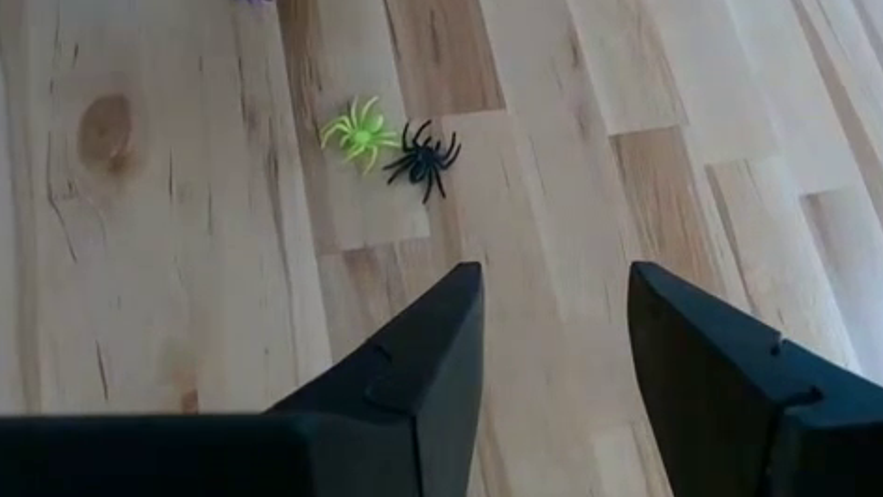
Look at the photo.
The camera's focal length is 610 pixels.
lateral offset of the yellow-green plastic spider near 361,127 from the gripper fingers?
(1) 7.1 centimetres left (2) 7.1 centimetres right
(1) 7.1 centimetres left
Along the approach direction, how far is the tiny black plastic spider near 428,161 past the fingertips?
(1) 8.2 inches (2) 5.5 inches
(2) 5.5 inches
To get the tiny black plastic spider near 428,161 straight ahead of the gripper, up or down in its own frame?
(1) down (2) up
(1) down
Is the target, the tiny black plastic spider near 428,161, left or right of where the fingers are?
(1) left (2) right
(1) left
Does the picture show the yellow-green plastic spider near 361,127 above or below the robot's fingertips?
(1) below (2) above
(2) above
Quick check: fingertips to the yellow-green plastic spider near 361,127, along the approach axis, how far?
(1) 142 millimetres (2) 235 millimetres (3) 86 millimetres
(1) 142 millimetres
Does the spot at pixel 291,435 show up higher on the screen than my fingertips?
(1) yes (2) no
(2) no
